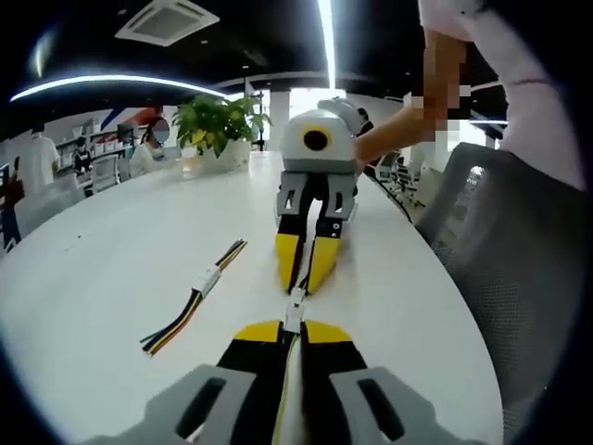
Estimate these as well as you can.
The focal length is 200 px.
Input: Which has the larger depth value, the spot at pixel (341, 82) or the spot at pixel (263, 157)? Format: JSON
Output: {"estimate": "spot at pixel (341, 82)"}
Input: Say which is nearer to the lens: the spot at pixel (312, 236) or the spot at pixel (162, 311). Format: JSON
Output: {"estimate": "spot at pixel (162, 311)"}
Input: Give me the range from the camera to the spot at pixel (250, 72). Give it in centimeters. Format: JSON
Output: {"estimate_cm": 348.9}
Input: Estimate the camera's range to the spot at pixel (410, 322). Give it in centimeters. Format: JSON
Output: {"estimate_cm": 11.9}
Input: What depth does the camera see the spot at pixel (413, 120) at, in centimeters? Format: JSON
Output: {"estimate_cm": 25.9}
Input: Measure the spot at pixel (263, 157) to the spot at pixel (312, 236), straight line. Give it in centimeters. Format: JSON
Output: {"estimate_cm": 105.5}
